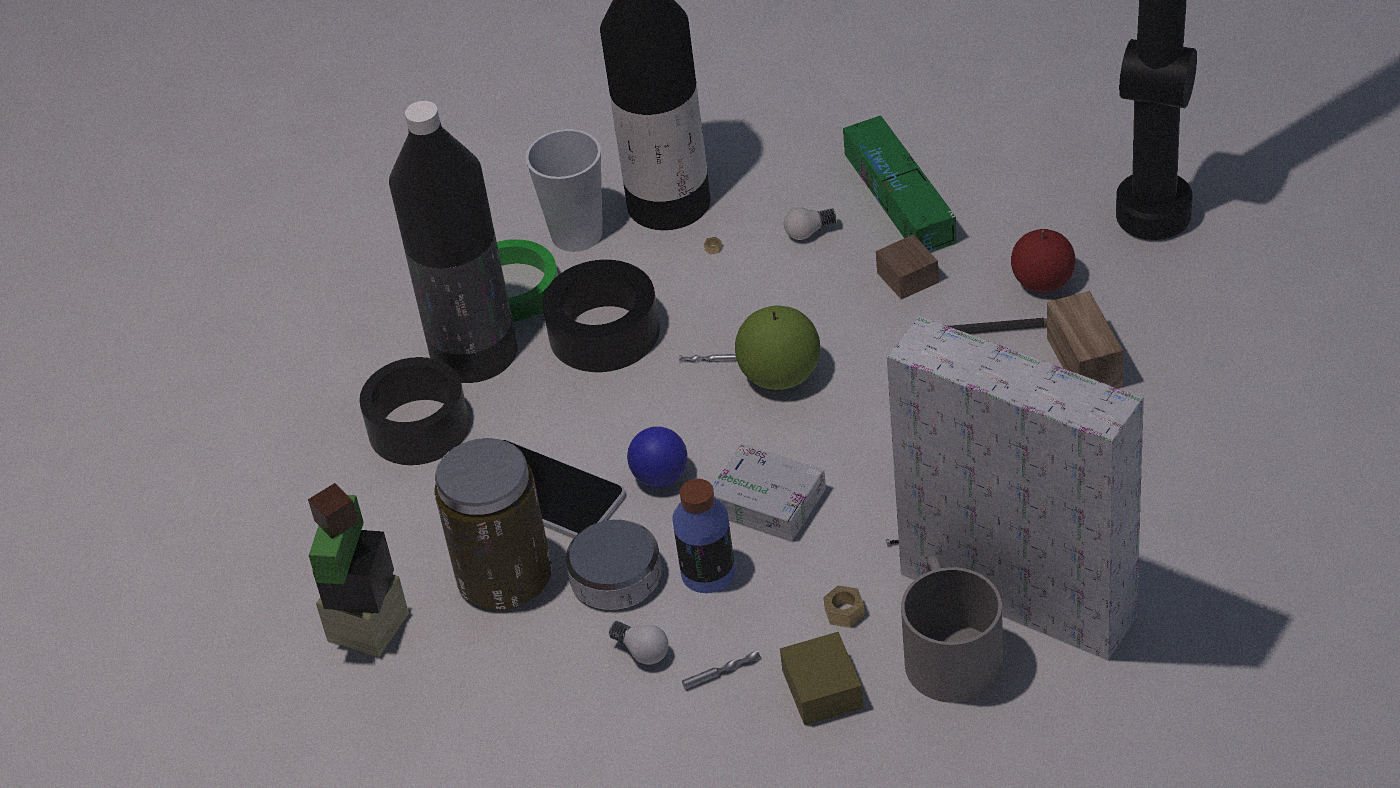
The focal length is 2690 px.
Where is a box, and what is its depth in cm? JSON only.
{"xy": [769, 491], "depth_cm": 248.1}
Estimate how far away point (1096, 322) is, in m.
2.56
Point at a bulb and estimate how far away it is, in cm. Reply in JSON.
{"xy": [807, 221], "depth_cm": 273.6}
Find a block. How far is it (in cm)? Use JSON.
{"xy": [333, 510], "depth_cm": 231.8}
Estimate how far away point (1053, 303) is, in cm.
258.6
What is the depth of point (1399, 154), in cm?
276.2
